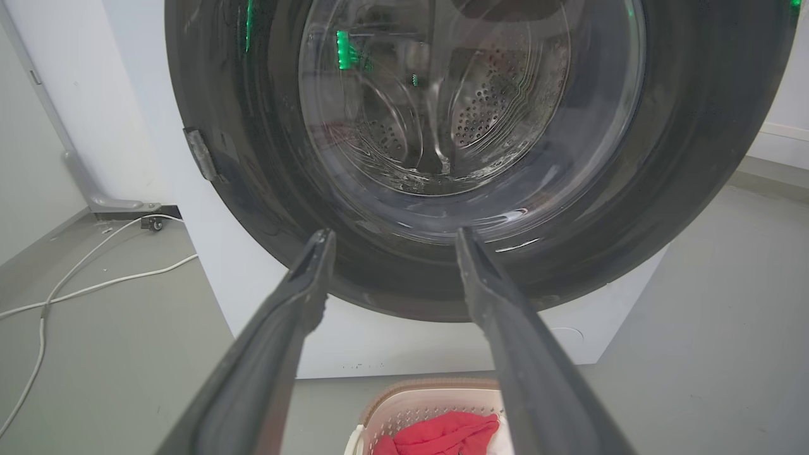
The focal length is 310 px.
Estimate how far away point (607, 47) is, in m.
0.29
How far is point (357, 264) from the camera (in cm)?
36.1
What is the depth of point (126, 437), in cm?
47.6
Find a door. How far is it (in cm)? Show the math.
Pixel: (695, 158)
Opposite edges: (200, 161), (741, 161)
Size in pixels = 741 - 200 = 541 px
True size: about 48.8 cm
Depth = focal length * true size / size in pixels = 310 * 48.8 / 541 = 28.0 cm
